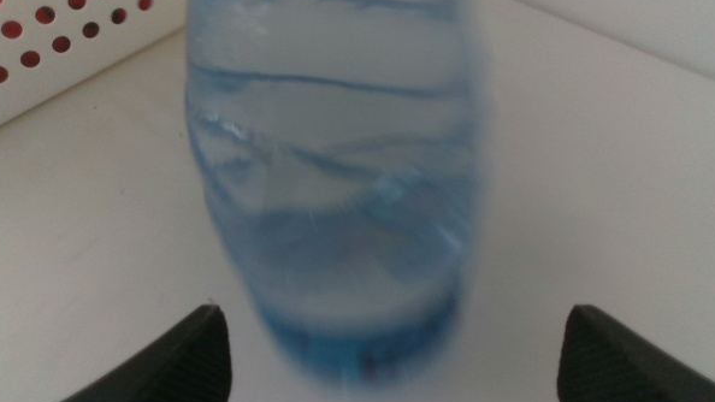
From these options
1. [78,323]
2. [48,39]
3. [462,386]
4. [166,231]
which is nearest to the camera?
[462,386]

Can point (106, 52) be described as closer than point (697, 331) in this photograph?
No

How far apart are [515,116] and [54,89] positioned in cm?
24.2

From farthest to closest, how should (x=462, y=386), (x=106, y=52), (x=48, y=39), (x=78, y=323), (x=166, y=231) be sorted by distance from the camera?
(x=106, y=52)
(x=48, y=39)
(x=166, y=231)
(x=78, y=323)
(x=462, y=386)

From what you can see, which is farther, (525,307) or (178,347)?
(525,307)

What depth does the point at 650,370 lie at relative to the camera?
86 mm

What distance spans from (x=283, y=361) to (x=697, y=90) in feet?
0.783

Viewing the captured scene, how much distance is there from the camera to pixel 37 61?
281mm

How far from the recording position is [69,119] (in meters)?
0.285

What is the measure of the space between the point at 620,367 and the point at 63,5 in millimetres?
292

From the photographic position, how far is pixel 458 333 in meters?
0.203

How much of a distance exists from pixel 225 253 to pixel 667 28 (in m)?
0.236

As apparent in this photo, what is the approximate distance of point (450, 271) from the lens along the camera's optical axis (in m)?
0.220

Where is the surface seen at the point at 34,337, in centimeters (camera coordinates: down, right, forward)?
(5.2, -12.4, 21.1)

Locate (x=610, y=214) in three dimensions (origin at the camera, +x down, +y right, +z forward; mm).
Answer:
(6, 107, 230)

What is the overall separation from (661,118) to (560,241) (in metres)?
0.094

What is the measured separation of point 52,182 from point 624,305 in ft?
0.833

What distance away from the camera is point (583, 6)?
0.957ft

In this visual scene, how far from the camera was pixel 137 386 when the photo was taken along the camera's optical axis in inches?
3.25

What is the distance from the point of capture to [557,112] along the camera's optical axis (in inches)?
10.61

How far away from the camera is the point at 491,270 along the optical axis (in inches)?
8.59

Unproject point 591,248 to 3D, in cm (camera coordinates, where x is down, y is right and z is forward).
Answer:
(1.9, 9.5, 22.1)

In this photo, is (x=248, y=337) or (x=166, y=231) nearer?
(x=248, y=337)
